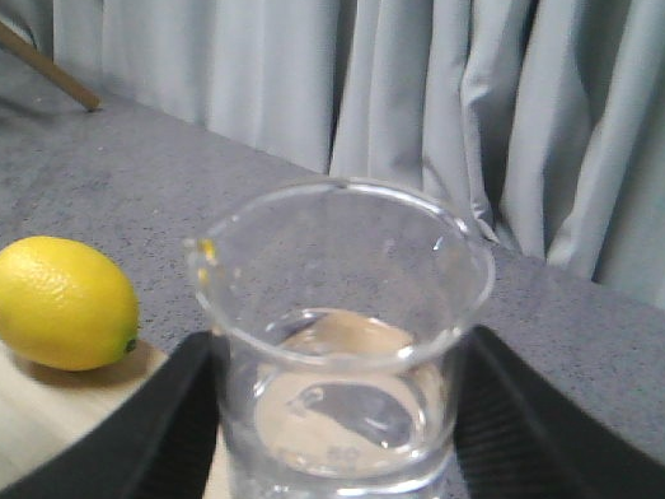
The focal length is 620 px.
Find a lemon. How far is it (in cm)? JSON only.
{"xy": [66, 307], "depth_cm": 30.3}
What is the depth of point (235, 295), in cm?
11.6
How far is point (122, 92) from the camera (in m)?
0.84
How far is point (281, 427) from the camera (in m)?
0.10
